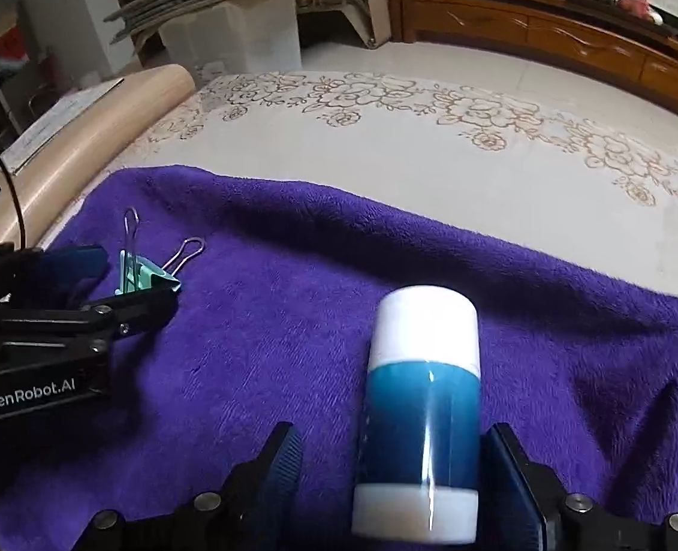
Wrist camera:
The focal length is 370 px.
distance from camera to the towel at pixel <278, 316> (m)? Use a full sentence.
Relative to the camera, the towel at pixel <278, 316> sits at a depth of 0.158 m.
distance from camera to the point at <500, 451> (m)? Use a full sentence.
Relative to the camera, the point at <500, 451> sits at a depth of 0.084 m.
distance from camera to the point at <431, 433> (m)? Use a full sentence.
Relative to the camera, the point at <431, 433> sits at a depth of 0.086 m.
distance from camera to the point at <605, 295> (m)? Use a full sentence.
Relative to the camera, the point at <605, 295> sits at a depth of 0.105 m.
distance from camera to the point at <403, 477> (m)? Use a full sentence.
Relative to the camera, the point at <403, 477> sits at a depth of 0.080 m.
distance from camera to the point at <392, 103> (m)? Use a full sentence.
Relative to the camera, the point at <392, 103> sits at a depth of 0.281 m.
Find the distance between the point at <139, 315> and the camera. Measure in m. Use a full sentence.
Along the camera's viewing axis, the point at <139, 315> is 0.145 m out.
